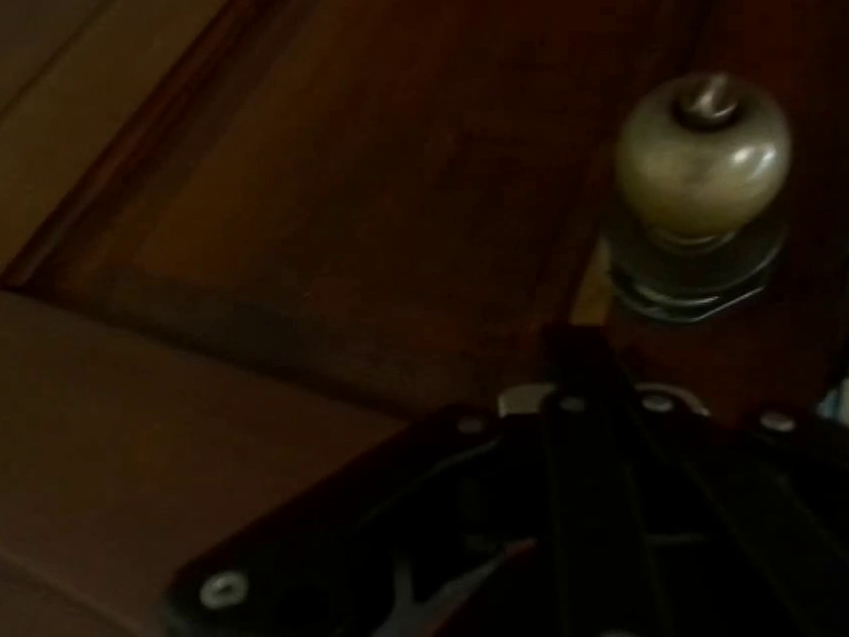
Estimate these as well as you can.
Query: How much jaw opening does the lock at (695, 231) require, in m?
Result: Around 0.048 m.
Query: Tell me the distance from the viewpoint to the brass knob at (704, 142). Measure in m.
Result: Around 0.217 m.
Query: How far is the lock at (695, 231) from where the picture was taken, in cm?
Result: Around 23.8 cm.
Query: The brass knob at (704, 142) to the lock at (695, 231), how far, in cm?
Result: Around 3.4 cm.
